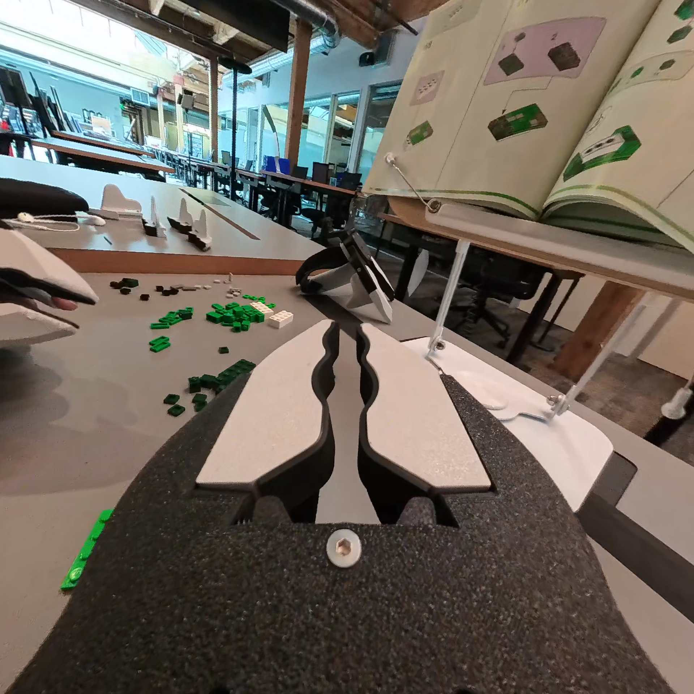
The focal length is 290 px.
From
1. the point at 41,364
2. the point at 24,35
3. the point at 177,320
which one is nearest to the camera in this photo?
the point at 41,364

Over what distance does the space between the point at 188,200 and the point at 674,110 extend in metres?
1.136

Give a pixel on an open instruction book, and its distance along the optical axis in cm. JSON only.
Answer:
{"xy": [544, 112], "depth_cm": 20.5}

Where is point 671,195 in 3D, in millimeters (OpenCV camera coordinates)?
(162, -76, 145)

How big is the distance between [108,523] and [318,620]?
0.044m

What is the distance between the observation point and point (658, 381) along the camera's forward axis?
234.9 centimetres

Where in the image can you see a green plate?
[86, 552]

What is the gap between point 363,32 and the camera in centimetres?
442.4

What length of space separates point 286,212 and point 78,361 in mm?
4217

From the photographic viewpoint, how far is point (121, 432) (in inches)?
7.40

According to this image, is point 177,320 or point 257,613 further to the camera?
point 177,320

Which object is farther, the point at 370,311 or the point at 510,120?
the point at 370,311

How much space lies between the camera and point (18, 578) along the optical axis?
0.119 metres

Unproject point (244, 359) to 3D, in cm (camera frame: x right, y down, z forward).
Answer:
(-10.1, 1.2, 28.7)

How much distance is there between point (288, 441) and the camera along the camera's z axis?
2.84 inches

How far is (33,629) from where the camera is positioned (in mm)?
108

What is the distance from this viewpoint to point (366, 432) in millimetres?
75

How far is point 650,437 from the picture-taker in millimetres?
1045

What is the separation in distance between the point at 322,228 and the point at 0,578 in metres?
0.439
